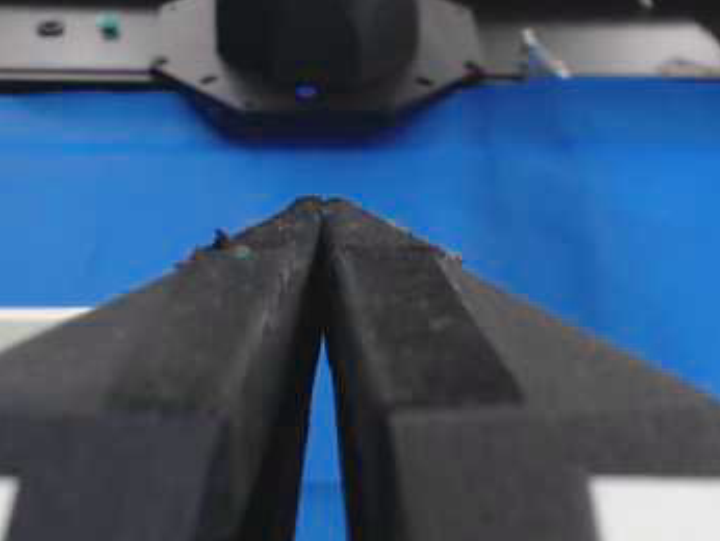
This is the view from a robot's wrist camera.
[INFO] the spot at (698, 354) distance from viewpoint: 12.7 centimetres.
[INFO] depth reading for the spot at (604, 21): 87.5 centimetres.
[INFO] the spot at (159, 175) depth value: 70.8 centimetres.
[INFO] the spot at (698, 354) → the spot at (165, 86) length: 67.7 centimetres.
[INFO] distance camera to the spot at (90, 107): 76.3 centimetres.
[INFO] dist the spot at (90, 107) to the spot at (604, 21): 34.5 centimetres.
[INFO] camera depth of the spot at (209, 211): 68.4 centimetres.
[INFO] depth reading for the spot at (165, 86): 77.8 centimetres.
